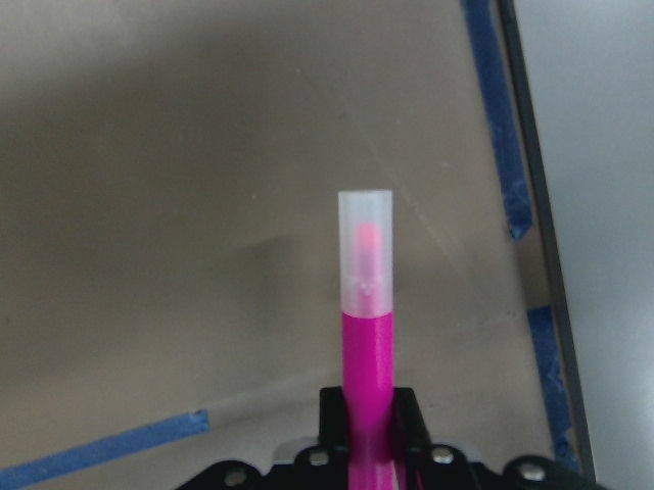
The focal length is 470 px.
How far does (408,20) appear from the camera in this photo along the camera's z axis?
0.161 metres

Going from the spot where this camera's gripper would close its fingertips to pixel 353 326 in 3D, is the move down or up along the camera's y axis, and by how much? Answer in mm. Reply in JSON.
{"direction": "up", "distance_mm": 33}

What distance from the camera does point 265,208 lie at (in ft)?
0.556

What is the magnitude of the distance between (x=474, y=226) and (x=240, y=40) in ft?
0.348

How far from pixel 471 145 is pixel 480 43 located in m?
0.035

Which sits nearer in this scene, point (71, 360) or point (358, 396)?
point (358, 396)

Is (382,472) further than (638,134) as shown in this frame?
No

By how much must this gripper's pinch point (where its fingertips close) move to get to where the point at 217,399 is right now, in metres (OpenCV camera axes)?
(-0.056, 0.002, 0.023)

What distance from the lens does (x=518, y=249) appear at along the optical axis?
0.598 ft

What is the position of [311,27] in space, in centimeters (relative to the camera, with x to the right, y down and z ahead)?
(-0.6, -7.4, 15.9)

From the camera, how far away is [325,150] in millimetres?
167

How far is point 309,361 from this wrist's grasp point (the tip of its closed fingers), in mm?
33

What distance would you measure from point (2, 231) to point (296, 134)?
10.7 cm

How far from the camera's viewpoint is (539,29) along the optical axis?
0.159m

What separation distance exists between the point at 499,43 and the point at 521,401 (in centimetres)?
14.0

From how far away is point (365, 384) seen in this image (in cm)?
14.2

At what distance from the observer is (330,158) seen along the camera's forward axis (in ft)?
0.552

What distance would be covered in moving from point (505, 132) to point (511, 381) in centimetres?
10.0

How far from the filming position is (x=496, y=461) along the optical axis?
0.201 metres

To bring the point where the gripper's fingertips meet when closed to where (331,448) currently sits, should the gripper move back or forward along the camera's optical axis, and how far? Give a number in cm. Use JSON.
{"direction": "back", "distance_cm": 4.2}

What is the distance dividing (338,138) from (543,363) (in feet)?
0.405

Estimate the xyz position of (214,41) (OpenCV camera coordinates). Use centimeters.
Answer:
(-3.8, -6.8, 15.7)

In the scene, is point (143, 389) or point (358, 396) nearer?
point (358, 396)

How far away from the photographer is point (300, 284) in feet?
0.579

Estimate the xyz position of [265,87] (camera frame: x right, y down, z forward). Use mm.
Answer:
(-22, -54, 161)
